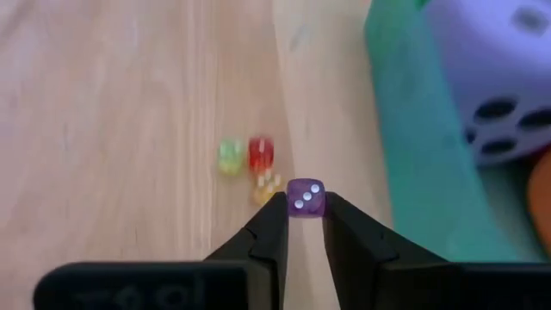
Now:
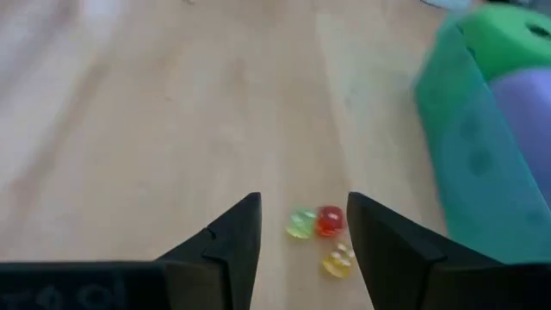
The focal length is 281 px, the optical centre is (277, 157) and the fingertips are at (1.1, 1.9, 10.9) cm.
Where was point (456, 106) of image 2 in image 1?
[394, 35]
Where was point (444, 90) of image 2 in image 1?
[385, 22]
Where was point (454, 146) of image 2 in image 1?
[391, 77]
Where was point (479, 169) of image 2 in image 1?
[409, 92]
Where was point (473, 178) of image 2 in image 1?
[404, 103]
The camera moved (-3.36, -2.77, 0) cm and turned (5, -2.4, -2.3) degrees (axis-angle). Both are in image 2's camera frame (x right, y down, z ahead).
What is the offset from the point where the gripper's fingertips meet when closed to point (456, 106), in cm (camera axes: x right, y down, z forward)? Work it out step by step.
Match in image 1: (394, 35)
Lens distortion: small
Corrected for the turn = (394, 35) rotated by (-5, 2.4, 2.3) degrees = (408, 66)
Disparity in x = 408 − 456 = -48 px
Pixels from centre = 408 − 277 = 131 px
Depth = (focal length × move right − pixels from centre × move ahead) / disparity = (281 × (-3.36) − 131 × 0) / (-48) = (-944.16 − 0) / (-48) = -944.16 / (-48) = 19.7 cm
Right of the camera ≈ 12.7 cm
Down from the camera ≈ -3.6 cm
From the fingertips = (right, down, depth) − fingertips = (12.7, -3.6, 19.7) − (1.1, 1.9, 10.9) = (11.6, -5.5, 8.8) cm
Between the fingers? no
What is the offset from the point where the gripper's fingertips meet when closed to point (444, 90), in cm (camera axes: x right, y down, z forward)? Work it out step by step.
Match in image 1: (385, 22)
Lens distortion: small
Corrected for the turn = (385, 22) rotated by (-5, 2.4, 2.3) degrees = (399, 54)
Disparity in x = 399 − 444 = -45 px
Pixels from centre = 399 − 277 = 122 px
Depth = (focal length × move right − pixels from centre × move ahead) / disparity = (281 × (-3.36) − 122 × 0) / (-45) = (-944.16 − 0) / (-45) = -944.16 / (-45) = 21.0 cm
Right of the camera = (x − centre x) × depth / focal length = (444 − 277) × 21.0 / 281 = 12.5 cm
Down from the camera = (y − centre y) × depth / focal length = (90 − 157) × 21.0 / 281 = -5.0 cm
From the fingertips = (right, down, depth) − fingertips = (12.5, -5.0, 21.0) − (1.1, 1.9, 10.9) = (11.4, -6.9, 10.1) cm
Between the fingers? no
